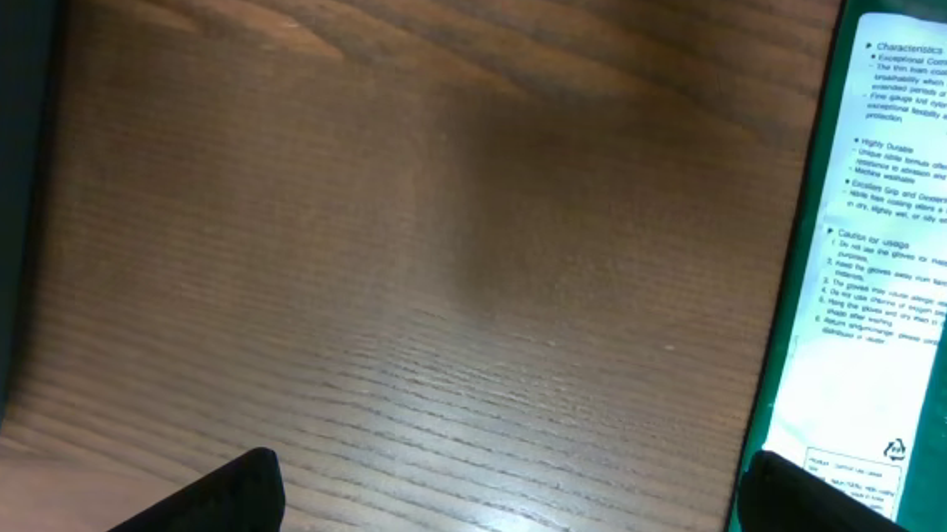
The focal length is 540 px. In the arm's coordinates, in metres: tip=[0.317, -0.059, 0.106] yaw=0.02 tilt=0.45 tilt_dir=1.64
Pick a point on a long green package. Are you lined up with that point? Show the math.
Long green package: pixel (896, 404)
Spot straight below the gripper: (509, 375)
Gap right in the picture ≈ 0.137 m
Gap up in the picture ≈ -0.005 m
Picture right, in the arm's axes = (cos(yaw), sin(yaw)) = (cos(0.02), sin(0.02)) = (1.000, 0.020)
Picture up, in the arm's axes = (-sin(yaw), cos(yaw)) = (-0.020, 1.000)
Move = gap right × picture right + gap up × picture up = 0.137 × (1.000, 0.020) + (-0.005) × (-0.020, 1.000) = (0.137, -0.002) m
New position = tip + move = (0.317, -0.059) + (0.137, -0.002) = (0.454, -0.061) m
Distance to move = √(0.137² + (-0.002)²) = 0.137 m
Lined up (within 0.02 m)? 0.137 ≥ 0.02, so no
